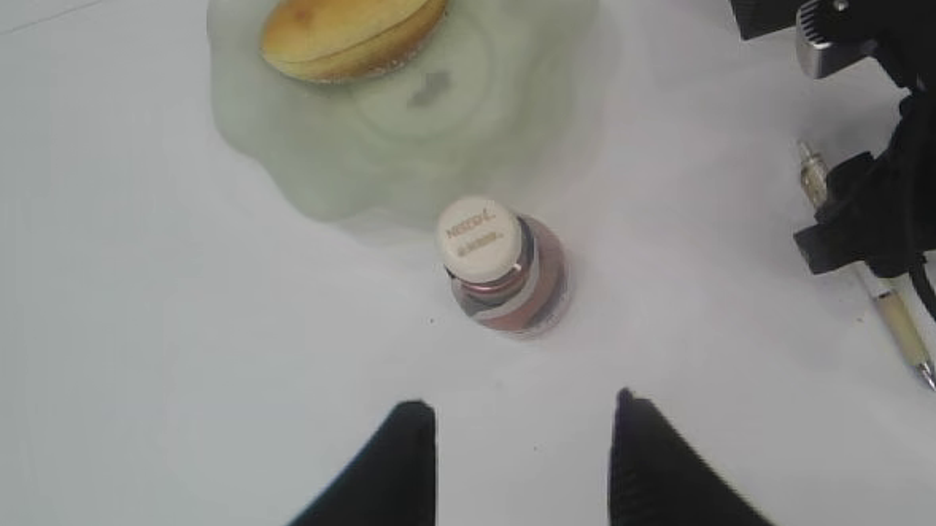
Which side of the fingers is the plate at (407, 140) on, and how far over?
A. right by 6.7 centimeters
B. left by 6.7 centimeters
B
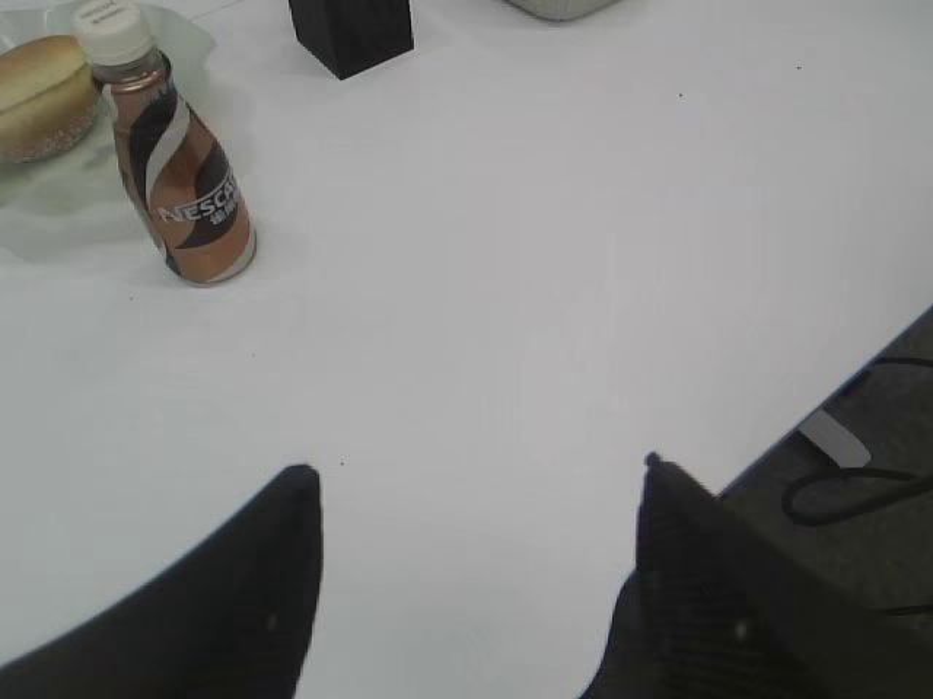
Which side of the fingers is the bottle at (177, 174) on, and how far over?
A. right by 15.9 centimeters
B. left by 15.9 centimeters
B
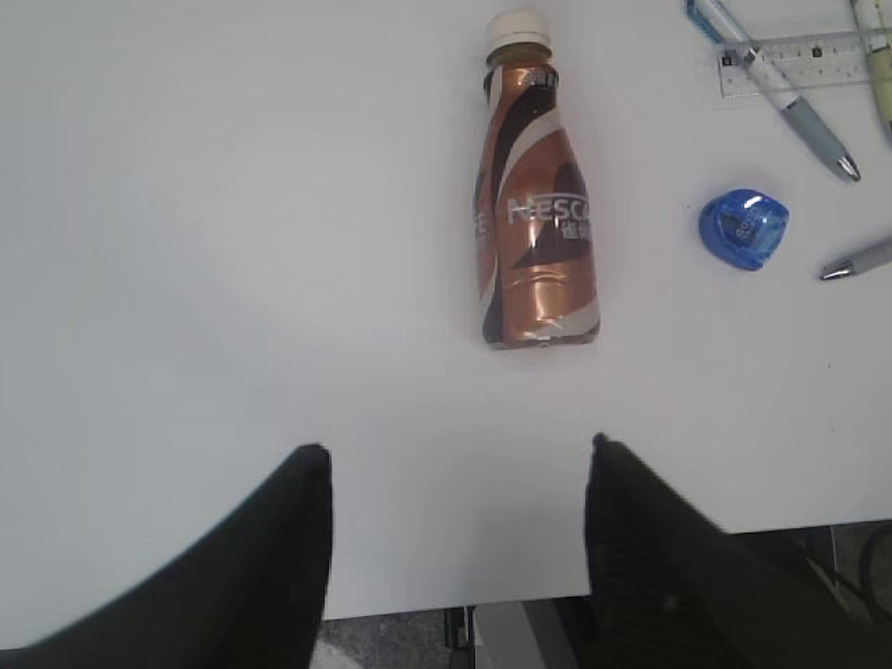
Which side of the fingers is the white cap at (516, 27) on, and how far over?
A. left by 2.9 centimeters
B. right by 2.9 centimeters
B
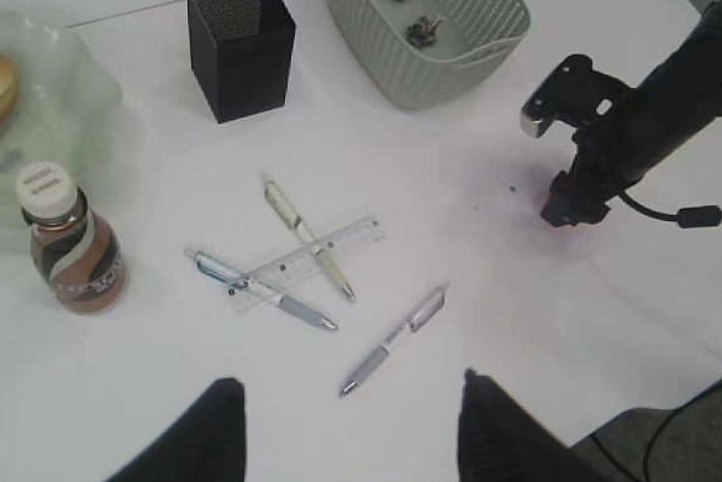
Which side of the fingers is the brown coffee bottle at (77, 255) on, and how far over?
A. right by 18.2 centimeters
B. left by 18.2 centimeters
B
